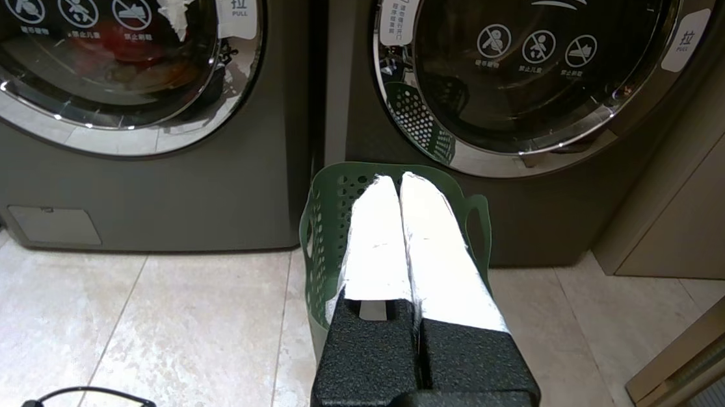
Determine the distance from the spot at (703, 178) to the laundry basket at pixel (329, 230).
=> 77.5 cm.
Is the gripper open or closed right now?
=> The gripper looks closed, with its two fingers side by side.
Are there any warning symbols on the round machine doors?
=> Yes, there are.
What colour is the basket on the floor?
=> The basket is dark green.
